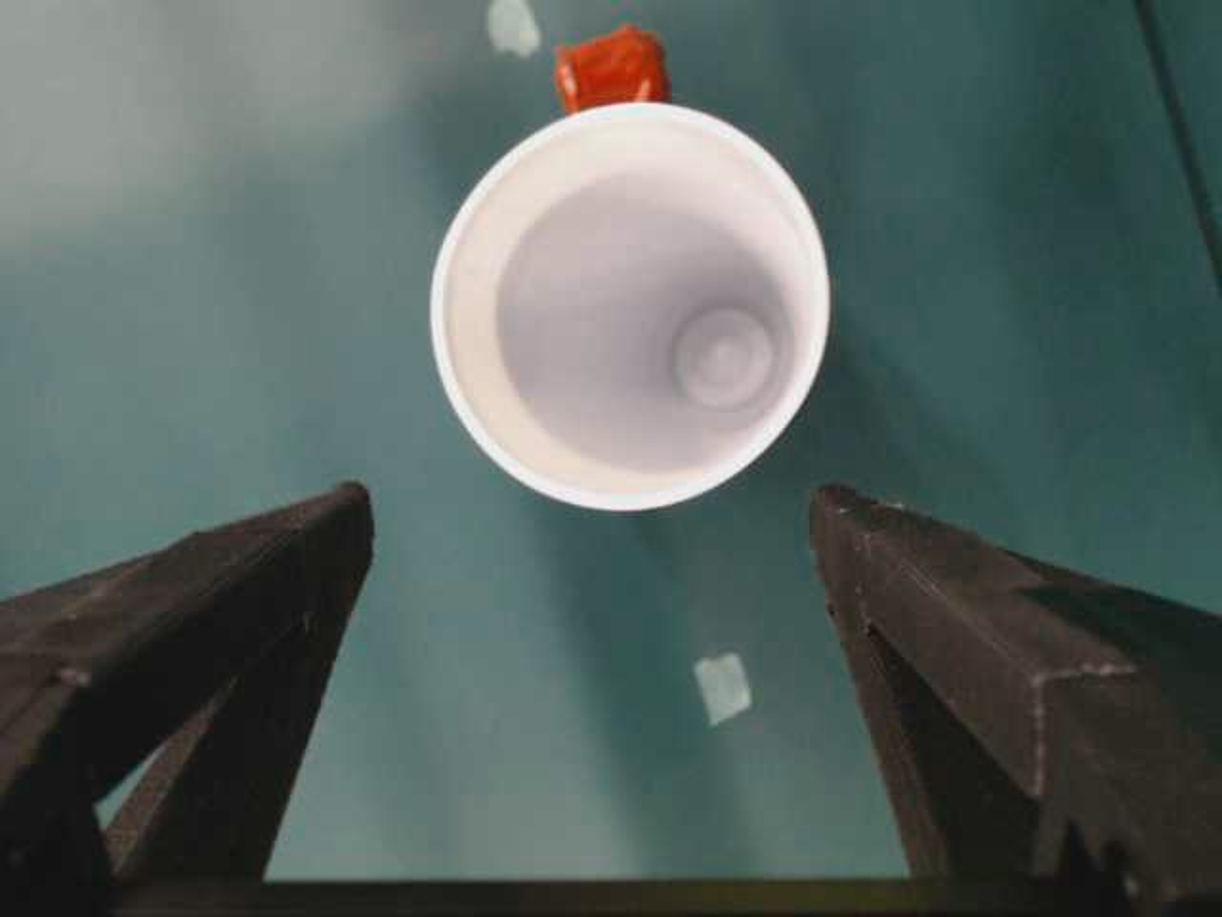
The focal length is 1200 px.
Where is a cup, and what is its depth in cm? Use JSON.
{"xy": [631, 306], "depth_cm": 28.7}
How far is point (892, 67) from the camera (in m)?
0.306
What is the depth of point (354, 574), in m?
0.121
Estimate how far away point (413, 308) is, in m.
0.323
